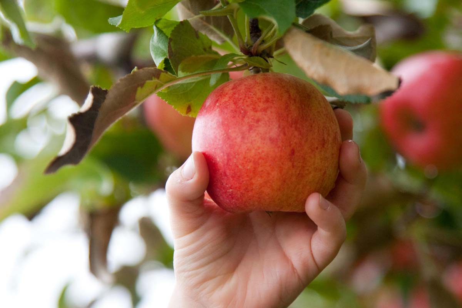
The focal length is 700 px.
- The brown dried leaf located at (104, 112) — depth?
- ~35.0 cm.
